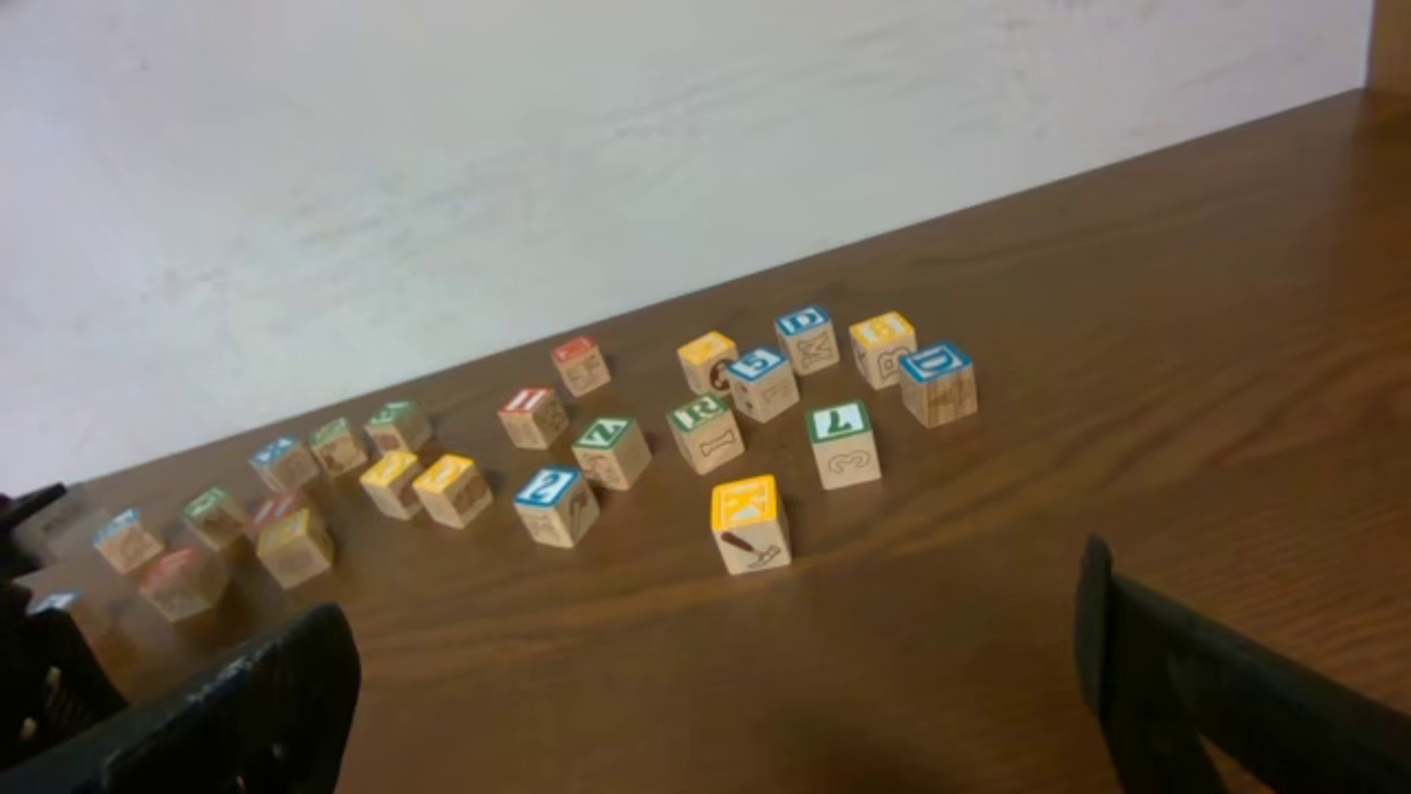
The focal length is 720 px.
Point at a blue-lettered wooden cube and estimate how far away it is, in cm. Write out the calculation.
Position in the image: (938, 367)
Edge pixels: (926, 347), (951, 420)
Size in the image = √((951 − 926)² + (420 − 347)²) = 77 px
Actual size ≈ 4.1 cm
Distance = focal length × actual size / size in the image = 720 × 4.1 / 77 = 38.3 cm
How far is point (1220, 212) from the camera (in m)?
0.48
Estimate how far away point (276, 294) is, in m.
0.60
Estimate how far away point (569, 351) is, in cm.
52.4
